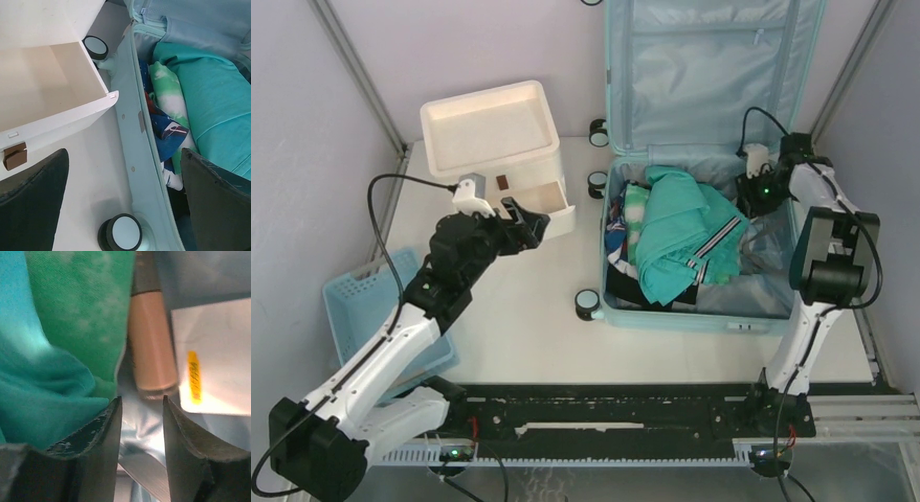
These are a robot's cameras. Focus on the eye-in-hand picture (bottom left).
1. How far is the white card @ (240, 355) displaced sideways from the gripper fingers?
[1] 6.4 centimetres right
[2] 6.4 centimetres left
1
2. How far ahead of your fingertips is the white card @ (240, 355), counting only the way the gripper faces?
2.2 centimetres.
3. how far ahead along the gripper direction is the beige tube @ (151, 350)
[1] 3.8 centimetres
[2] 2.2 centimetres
2
